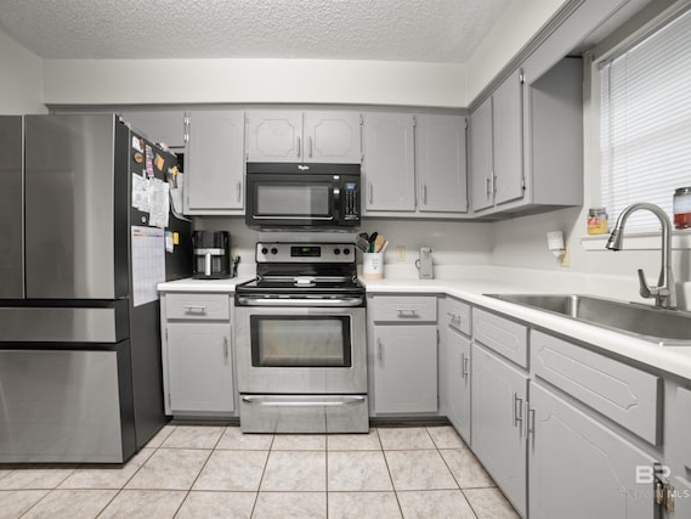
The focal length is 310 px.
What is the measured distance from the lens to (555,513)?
3.50 feet

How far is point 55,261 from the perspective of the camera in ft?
4.83

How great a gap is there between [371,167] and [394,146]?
0.24 meters

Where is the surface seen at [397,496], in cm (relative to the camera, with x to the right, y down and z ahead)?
(23, 109, 145)

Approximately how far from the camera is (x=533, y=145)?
1.72m

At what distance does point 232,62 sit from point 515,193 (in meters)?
2.14

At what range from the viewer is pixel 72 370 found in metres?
1.51

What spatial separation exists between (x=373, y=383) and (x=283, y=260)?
1124 mm

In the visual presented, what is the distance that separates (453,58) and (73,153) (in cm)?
251

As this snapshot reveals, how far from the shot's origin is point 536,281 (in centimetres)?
207

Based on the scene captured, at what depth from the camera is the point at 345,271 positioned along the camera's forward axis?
2.49 m

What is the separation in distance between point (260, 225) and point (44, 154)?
1187mm

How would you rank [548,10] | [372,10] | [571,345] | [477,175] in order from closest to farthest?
[571,345] → [548,10] → [372,10] → [477,175]

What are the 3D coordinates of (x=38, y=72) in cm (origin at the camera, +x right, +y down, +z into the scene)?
(-227, -138, 216)

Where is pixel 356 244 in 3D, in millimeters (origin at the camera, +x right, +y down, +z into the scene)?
(78, -118, 2525)

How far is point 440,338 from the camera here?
1.99 meters

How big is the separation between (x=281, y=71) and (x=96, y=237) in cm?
169

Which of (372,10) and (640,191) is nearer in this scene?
(640,191)

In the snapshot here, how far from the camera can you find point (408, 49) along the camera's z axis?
2231mm

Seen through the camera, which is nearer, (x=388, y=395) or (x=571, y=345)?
(x=571, y=345)

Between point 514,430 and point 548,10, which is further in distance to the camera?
point 548,10

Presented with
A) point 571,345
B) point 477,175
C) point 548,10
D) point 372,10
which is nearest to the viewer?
point 571,345

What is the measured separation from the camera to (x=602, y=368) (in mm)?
891
